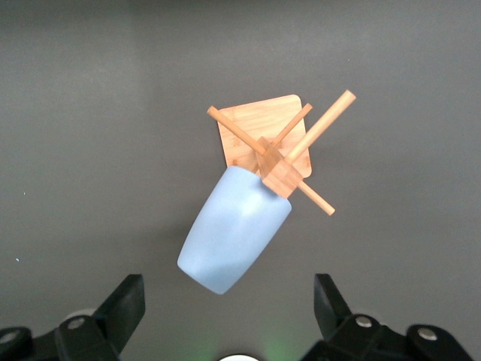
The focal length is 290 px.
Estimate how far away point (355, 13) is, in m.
0.52
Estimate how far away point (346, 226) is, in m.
0.60
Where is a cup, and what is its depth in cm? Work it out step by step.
Location: (241, 216)
Endpoints: (200, 210), (261, 251)
Size in pixels = √((261 − 200)² + (251 − 210)²) = 73 px
Actual size ≈ 7.1 cm
Depth = focal length × actual size ÷ size in pixels = 290 × 7.1 ÷ 73 = 28.2 cm
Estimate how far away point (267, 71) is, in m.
0.54
